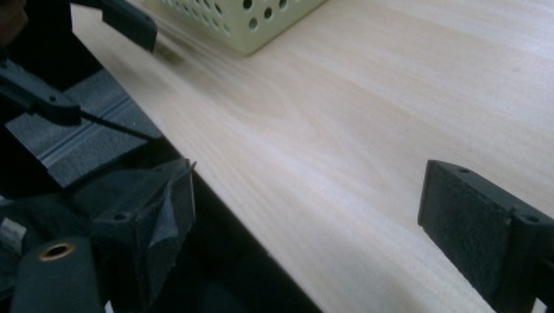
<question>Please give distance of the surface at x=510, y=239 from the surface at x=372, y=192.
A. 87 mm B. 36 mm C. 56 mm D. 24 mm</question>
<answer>A</answer>
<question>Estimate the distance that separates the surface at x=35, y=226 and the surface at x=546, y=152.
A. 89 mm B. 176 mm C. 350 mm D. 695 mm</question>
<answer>C</answer>
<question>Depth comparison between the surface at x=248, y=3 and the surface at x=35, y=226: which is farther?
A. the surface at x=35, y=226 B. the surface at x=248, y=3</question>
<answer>A</answer>
